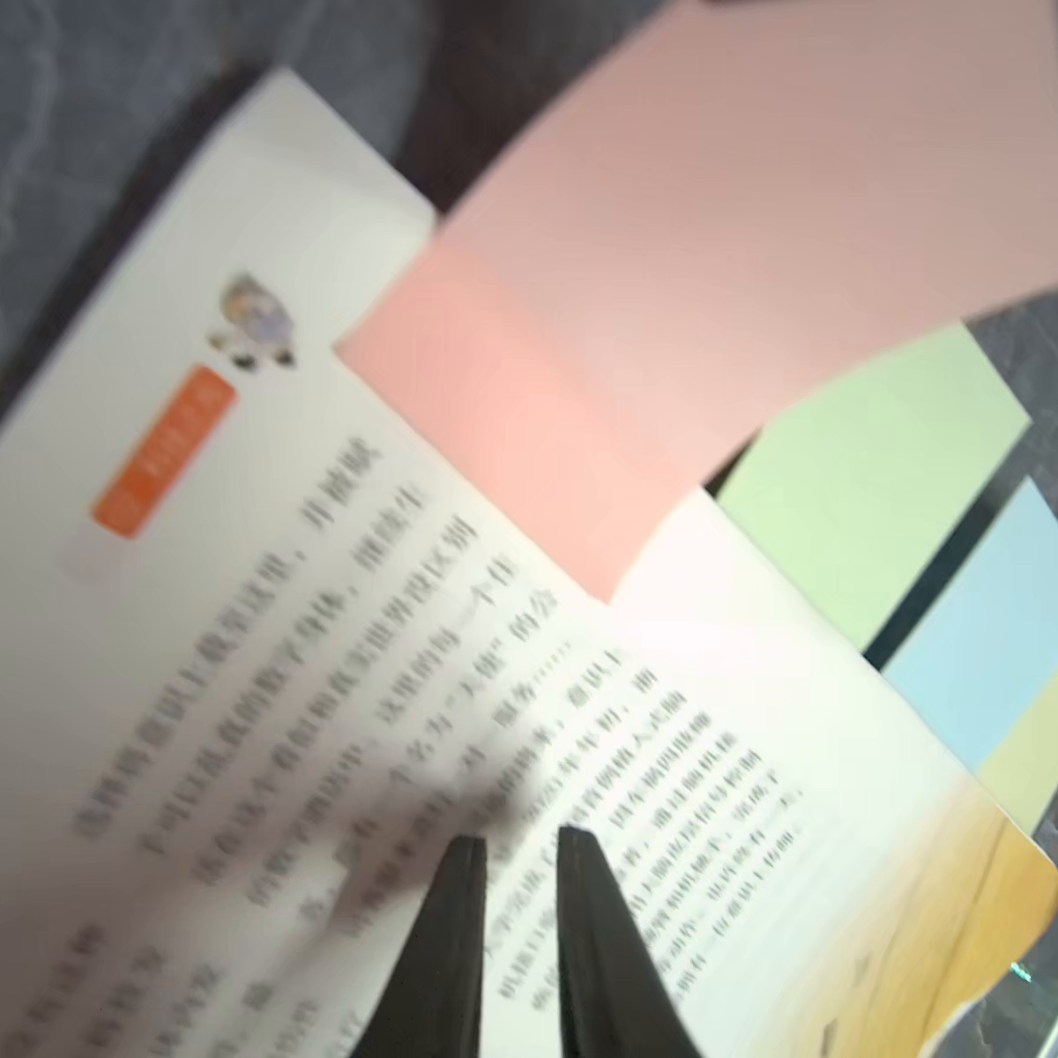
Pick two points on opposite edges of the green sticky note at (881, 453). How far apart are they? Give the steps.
Real size ≈ 5.9 cm
Edge pixels: (786, 575), (973, 338)
Size in pixels = √((973 - 786)² + (575 - 338)²) = 302 px
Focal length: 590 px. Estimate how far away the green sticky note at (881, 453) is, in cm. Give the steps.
Depth = focal length × real size / size in pixels = 590 × 5.9 / 302 = 11.5 cm
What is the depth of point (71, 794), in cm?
7.6
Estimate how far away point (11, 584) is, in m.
0.07
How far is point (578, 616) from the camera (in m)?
0.10
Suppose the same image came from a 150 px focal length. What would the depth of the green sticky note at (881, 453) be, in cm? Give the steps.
Depth = focal length × real size / size in pixels = 150 × 5.9 / 302 = 2.9 cm
